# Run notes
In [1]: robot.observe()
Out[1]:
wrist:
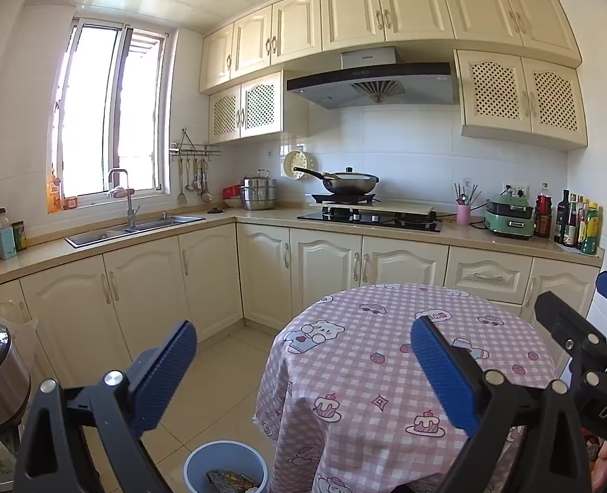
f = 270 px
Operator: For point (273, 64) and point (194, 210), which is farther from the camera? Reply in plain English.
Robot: Of the pair point (273, 64) and point (194, 210), the one farther out is point (194, 210).
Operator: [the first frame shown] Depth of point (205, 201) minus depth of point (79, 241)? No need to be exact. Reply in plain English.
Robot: The camera's distance to point (205, 201) is greater than its distance to point (79, 241) by 1.0 metres.
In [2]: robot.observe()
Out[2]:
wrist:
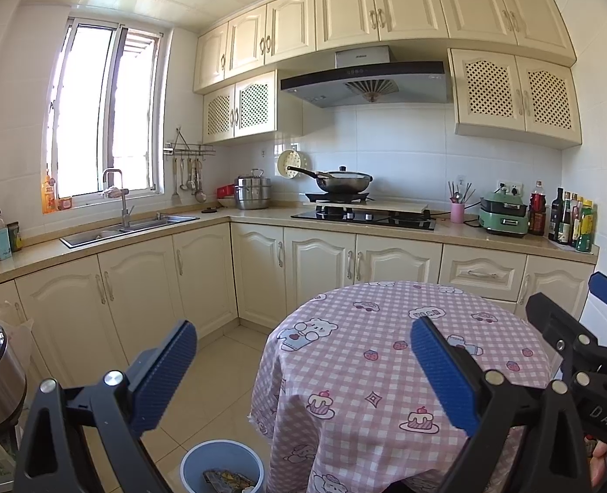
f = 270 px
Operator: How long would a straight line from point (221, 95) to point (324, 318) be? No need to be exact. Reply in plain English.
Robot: distance from point (221, 95) to point (324, 318) is roughly 2.0 metres
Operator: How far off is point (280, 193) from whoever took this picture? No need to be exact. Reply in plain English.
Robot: From the viewpoint of this photo, point (280, 193) is 2.1 metres away.
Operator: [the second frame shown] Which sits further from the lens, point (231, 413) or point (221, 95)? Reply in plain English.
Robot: Between point (221, 95) and point (231, 413), the one lying at greater depth is point (221, 95).
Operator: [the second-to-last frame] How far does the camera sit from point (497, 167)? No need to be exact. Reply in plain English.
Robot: The distance between the camera and point (497, 167) comes out to 1.3 metres.
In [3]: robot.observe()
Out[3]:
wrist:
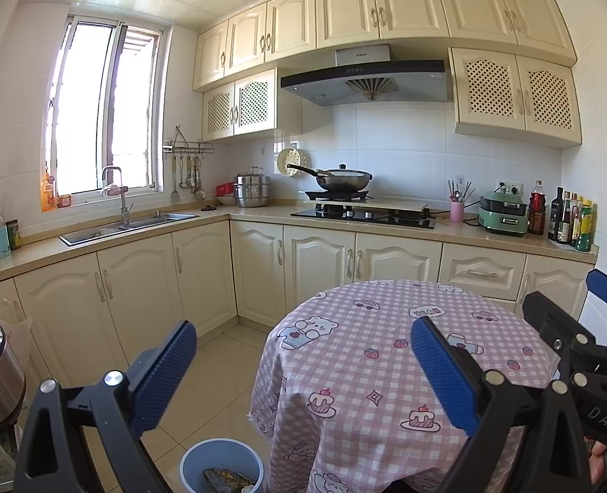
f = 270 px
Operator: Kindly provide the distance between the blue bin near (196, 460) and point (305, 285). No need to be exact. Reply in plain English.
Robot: The segment joining the blue bin near (196, 460) and point (305, 285) has a length of 1.0 metres.
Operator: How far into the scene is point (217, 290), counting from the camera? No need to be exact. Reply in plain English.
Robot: The distance from the camera to point (217, 290) is 1.6 metres.
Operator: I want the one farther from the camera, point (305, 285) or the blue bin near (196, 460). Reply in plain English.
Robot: Of point (305, 285) and the blue bin near (196, 460), the one with the larger depth is point (305, 285).
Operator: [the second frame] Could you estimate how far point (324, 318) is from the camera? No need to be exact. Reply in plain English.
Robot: Seen from the camera, point (324, 318) lies at a depth of 0.6 metres.
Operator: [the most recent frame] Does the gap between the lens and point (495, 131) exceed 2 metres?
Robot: No
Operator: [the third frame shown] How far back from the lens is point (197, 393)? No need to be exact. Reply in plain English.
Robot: The estimated depth of point (197, 393) from the camera is 1.1 metres.
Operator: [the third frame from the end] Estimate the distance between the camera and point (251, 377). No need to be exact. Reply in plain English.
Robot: The estimated depth of point (251, 377) from the camera is 1.3 metres.
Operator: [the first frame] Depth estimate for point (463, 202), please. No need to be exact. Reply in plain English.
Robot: By my estimate, point (463, 202) is 1.3 metres from the camera.
